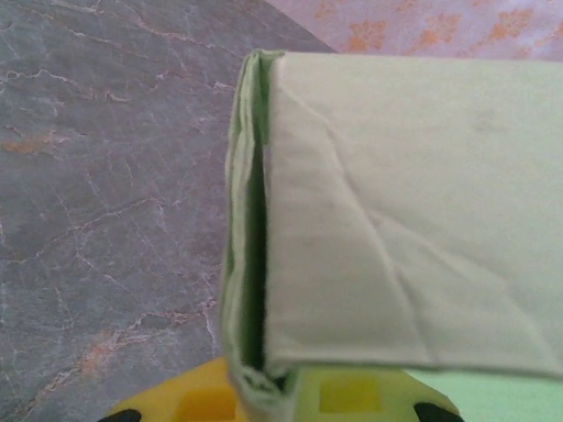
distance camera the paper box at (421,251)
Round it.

Approximately 6 cm

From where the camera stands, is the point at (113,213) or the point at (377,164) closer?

The point at (377,164)

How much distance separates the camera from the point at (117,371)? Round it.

Approximately 19 cm

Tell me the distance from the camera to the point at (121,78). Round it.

Approximately 25 cm

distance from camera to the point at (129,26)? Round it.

Approximately 27 cm

